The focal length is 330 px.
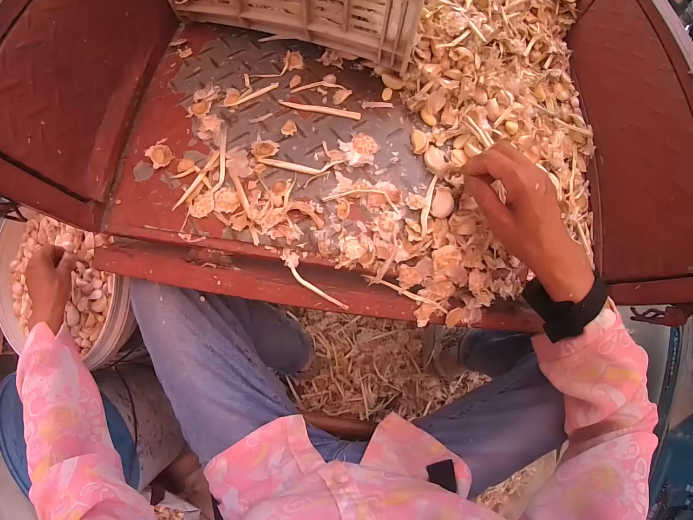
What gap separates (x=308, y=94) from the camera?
34.8cm

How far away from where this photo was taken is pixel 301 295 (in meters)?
0.320

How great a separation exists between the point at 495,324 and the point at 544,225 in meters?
0.160

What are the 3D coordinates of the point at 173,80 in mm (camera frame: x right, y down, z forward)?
(-204, -221, 322)

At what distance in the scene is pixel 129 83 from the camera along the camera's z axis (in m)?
0.270

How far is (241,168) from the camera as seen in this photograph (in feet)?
1.041

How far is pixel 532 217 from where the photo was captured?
234 millimetres

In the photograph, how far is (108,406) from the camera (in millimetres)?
387

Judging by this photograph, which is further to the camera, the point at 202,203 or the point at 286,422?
the point at 286,422

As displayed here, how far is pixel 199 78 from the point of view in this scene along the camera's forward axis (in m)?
0.329

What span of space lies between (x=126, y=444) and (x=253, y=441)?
0.715 ft

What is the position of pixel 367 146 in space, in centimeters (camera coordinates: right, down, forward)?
(2.4, -12.1, 34.3)

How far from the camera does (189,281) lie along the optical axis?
0.301 metres

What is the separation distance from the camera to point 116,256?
0.279 m

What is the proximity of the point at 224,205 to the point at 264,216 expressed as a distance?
1.67 inches

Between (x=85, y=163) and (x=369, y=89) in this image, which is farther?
(x=369, y=89)

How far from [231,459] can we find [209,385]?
0.340ft

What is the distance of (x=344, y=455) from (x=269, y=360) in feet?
0.709

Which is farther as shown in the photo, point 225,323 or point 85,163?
point 225,323

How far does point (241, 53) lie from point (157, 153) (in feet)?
0.560

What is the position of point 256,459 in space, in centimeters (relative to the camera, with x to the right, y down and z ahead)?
(-9.9, 24.5, 34.1)
